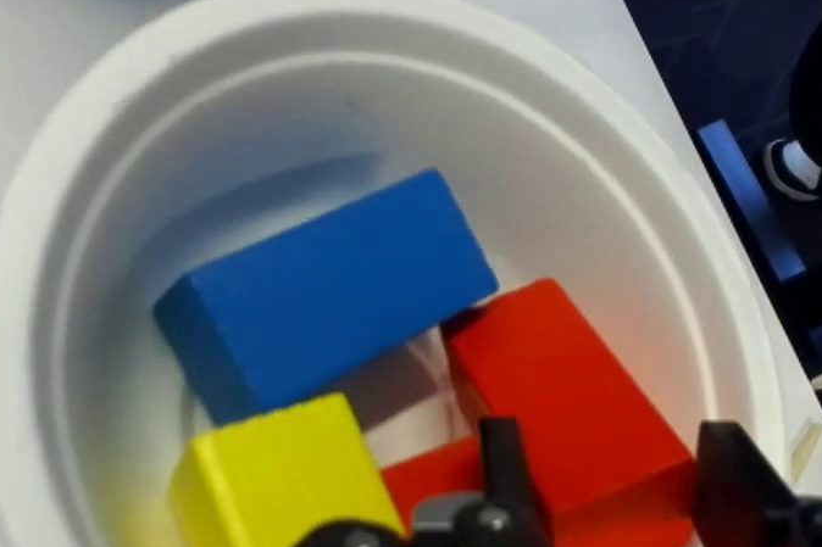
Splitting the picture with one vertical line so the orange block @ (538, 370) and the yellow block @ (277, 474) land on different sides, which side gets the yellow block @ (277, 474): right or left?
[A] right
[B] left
B

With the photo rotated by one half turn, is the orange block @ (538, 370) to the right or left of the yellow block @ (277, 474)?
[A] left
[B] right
A

